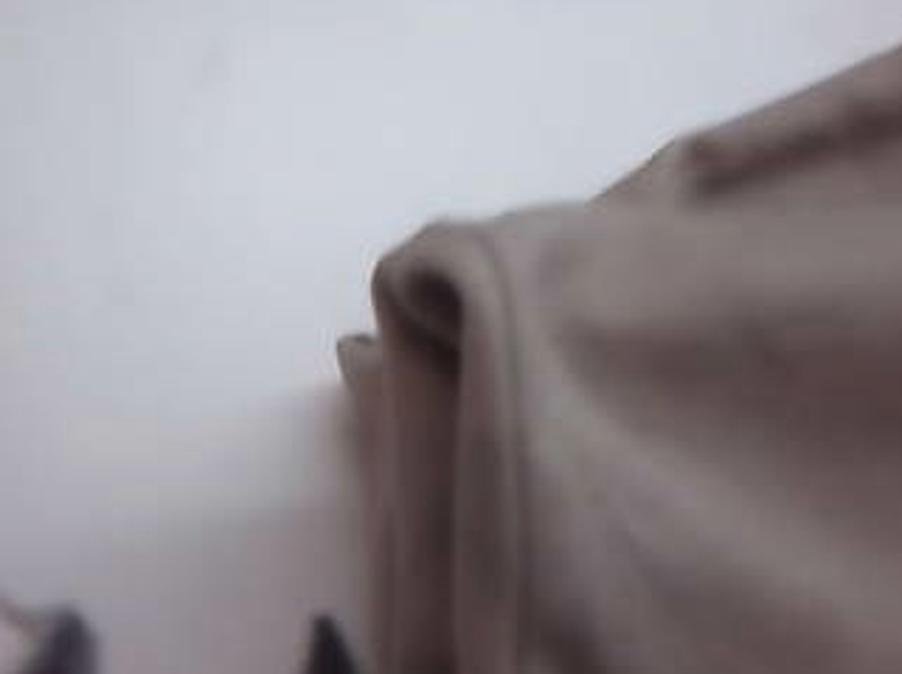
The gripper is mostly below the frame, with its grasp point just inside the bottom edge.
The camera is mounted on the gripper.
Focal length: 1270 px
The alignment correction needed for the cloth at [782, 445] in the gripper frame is 7.8 centimetres to the right and 5.2 centimetres down.
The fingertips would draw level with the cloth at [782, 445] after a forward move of 8.3 centimetres.
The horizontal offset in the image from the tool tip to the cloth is 7.8 centimetres to the right.
